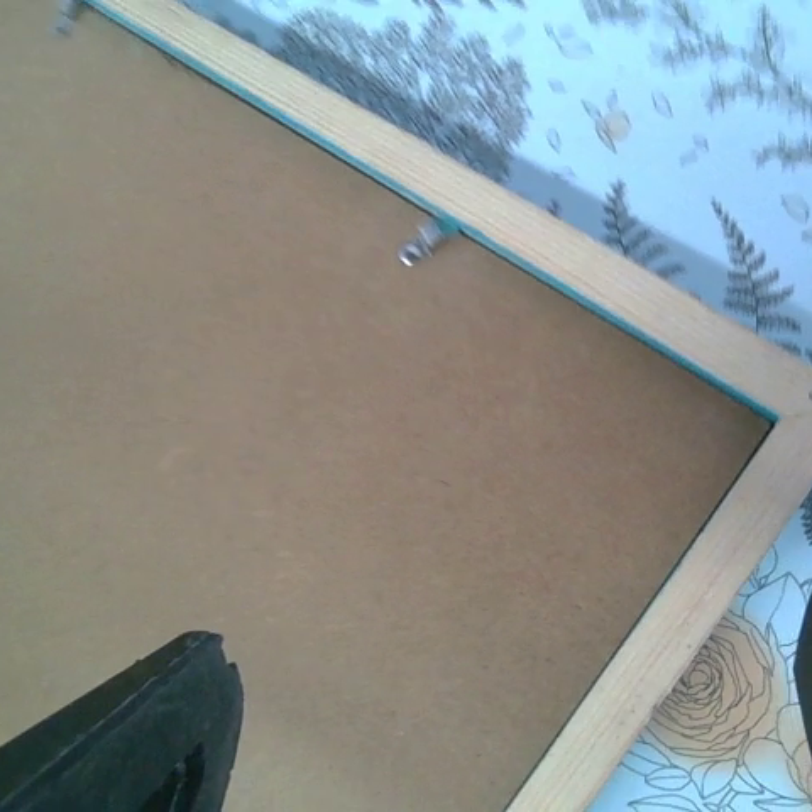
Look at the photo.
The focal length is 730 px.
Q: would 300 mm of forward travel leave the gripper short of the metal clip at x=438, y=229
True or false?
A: false
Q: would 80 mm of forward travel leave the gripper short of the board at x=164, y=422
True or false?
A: true
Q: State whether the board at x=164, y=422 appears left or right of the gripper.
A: left
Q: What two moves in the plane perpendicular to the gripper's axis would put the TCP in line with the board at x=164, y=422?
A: 114 mm to the left / 32 mm down
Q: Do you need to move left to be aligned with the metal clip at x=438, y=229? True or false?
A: true
